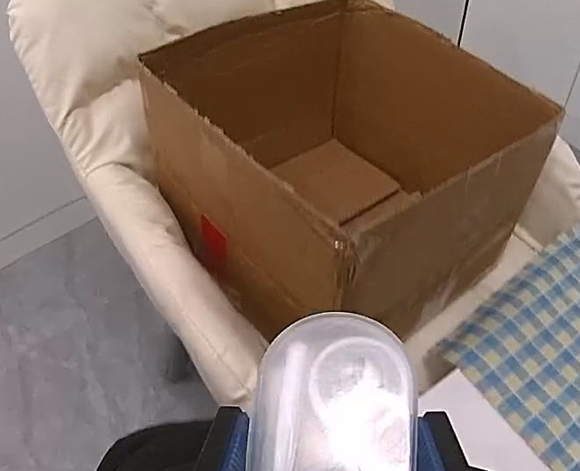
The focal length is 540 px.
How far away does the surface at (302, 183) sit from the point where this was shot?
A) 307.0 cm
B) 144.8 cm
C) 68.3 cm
C
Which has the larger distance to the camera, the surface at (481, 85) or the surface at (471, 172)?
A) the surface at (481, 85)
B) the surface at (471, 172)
A
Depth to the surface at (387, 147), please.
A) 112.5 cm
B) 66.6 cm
B
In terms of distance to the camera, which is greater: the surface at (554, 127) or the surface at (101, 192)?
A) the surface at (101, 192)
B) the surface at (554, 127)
A
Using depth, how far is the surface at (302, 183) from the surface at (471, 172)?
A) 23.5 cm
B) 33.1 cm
B
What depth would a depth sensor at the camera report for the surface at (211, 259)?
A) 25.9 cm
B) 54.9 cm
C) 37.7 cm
B
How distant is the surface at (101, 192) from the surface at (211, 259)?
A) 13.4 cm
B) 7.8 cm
A
